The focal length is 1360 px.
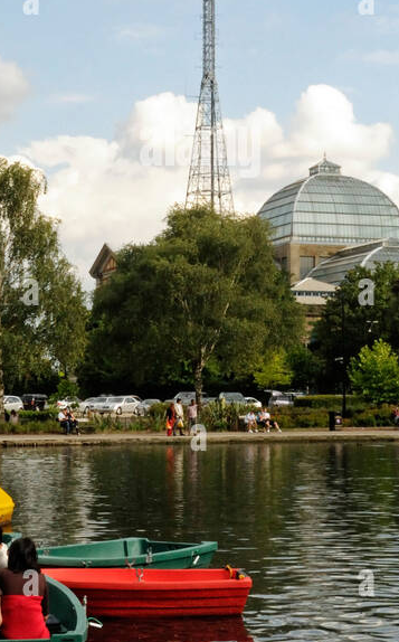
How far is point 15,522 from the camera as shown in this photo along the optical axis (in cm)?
3223

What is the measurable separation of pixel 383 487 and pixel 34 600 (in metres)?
28.7

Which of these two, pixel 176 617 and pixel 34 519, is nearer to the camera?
pixel 176 617

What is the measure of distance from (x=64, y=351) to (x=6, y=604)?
5771 cm

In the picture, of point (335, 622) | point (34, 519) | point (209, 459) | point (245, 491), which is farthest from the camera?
point (209, 459)

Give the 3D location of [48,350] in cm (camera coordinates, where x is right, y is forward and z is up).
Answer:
(-816, 7406, -158)

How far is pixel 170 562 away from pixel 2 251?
2073 inches

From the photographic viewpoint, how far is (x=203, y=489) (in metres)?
42.5

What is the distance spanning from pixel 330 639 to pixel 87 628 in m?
3.36

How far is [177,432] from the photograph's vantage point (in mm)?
74006

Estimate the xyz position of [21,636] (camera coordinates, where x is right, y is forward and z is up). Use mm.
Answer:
(-2065, 16201, -3651)

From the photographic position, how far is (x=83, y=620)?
1676 cm

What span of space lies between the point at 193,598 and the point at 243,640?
143cm

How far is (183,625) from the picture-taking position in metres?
20.3

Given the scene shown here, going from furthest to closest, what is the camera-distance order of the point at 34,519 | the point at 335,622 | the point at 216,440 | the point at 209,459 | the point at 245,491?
the point at 216,440 > the point at 209,459 > the point at 245,491 > the point at 34,519 > the point at 335,622

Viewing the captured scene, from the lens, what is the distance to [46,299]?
74.4 m

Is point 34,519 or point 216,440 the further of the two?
point 216,440

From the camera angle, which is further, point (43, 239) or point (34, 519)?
point (43, 239)

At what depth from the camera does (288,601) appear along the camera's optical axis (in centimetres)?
2247

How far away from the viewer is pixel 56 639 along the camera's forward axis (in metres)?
15.8

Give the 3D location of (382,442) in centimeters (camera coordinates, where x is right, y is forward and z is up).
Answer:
(955, 7171, -627)

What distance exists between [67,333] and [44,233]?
18.8 ft

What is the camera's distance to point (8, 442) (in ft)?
218
